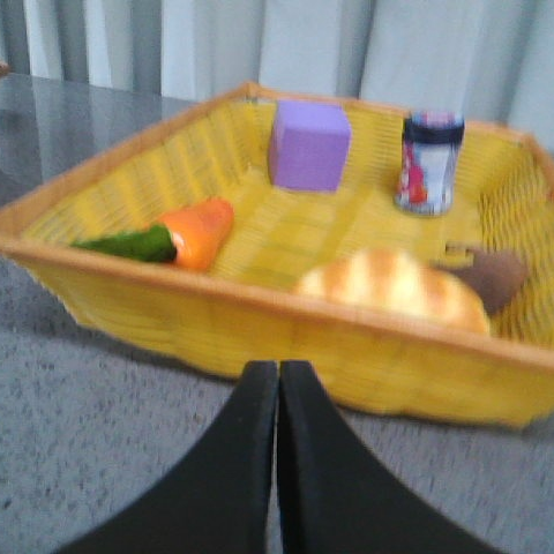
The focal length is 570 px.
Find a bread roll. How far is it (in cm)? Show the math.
Pixel: (381, 279)
Endpoints: (322, 266), (480, 300)
Span in the image = √((480 - 322)² + (300 - 266)²) = 162 px
True span ≈ 8.1 cm
Distance = focal length · true span / span in the image = 570 · 8.1 / 162 = 28.5 cm
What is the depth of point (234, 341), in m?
0.255
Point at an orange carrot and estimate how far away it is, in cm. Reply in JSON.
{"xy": [200, 227], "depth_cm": 34.4}
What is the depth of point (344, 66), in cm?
71.8
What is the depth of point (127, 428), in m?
0.260
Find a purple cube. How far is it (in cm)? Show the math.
Pixel: (309, 139)
Endpoints: (303, 190), (315, 103)
Span in the image = √((315 - 303)² + (190 - 103)²) = 88 px
True span ≈ 7.9 cm
Distance = focal length · true span / span in the image = 570 · 7.9 / 88 = 51.2 cm
